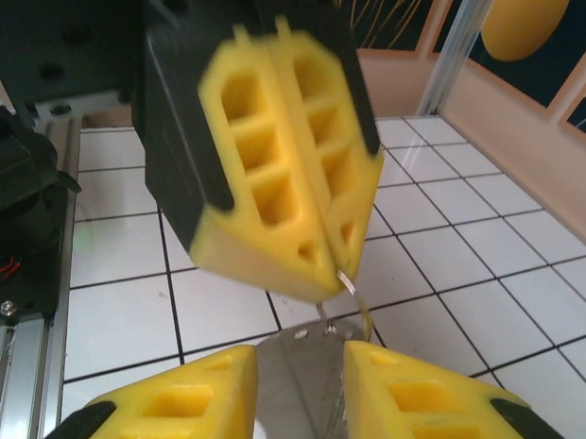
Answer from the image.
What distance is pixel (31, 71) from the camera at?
Roughly 88 millimetres.

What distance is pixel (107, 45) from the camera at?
Roughly 91 millimetres.

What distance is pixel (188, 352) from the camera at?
Roughly 351 millimetres.

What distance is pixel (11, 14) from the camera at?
Roughly 76 millimetres.

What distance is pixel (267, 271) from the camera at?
Roughly 88 millimetres.

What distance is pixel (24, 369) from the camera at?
Roughly 317 millimetres.

